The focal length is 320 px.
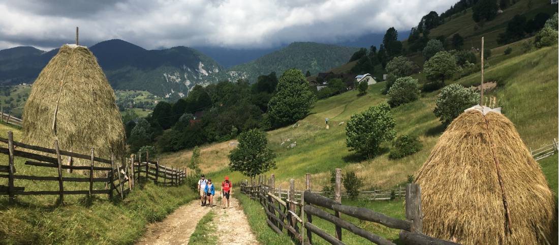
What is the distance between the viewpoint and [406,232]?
5422 mm

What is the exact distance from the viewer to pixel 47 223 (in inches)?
306

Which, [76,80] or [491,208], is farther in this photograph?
[76,80]

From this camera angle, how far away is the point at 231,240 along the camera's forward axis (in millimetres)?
10852

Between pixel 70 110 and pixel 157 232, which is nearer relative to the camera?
pixel 157 232

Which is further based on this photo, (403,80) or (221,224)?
(403,80)

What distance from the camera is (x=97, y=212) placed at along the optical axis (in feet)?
33.7

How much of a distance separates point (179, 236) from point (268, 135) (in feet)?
206

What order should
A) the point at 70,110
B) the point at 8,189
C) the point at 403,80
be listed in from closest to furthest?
1. the point at 8,189
2. the point at 70,110
3. the point at 403,80

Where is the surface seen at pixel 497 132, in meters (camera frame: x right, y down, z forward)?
(7.40, 0.34, 10.97)

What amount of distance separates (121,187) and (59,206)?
15.2ft

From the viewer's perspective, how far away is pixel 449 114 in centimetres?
4262

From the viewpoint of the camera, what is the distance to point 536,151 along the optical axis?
87.2 feet

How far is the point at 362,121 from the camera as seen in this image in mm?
45906

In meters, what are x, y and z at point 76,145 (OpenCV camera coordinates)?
(-10.98, 1.27, 17.53)

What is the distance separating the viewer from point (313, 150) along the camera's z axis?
174 ft

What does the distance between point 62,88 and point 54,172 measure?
5976mm

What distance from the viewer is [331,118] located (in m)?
70.5

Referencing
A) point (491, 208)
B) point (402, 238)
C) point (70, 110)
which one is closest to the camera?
point (402, 238)

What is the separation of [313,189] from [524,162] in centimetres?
2569

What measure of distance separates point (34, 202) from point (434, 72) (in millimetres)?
74015

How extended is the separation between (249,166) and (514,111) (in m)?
31.5

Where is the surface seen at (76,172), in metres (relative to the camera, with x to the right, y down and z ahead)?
(-10.82, 2.69, 17.28)
